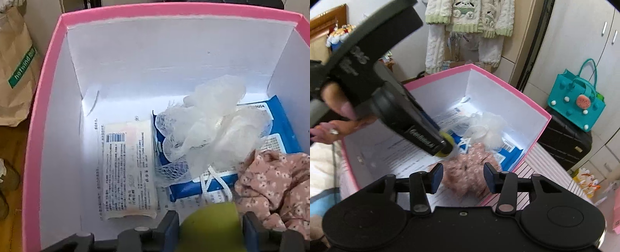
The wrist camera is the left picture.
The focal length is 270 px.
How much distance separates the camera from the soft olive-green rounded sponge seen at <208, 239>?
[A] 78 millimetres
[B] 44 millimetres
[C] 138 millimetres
[C] 138 millimetres
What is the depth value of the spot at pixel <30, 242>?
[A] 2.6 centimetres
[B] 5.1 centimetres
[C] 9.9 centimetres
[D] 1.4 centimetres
[C] 9.9 centimetres
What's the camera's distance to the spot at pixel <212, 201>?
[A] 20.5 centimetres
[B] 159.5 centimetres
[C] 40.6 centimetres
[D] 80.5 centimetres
[A] 20.5 centimetres
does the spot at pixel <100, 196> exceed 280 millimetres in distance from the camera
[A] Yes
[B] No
[B] No
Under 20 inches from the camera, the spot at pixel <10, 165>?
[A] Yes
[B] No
[B] No
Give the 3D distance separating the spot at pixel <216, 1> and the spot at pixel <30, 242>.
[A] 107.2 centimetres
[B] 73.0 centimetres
[B] 73.0 centimetres
